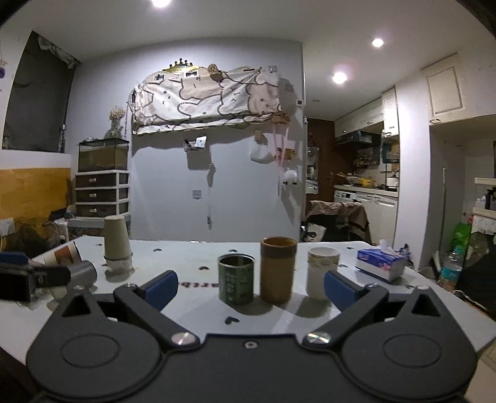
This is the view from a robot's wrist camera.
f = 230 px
Question: i need the depth for the tin
Answer: 41.0cm

Question: Test: the tin width greater than 3cm? Reply YES or NO.
Answer: YES

Question: Give me the depth of the inverted cup.
Answer: 49.5cm

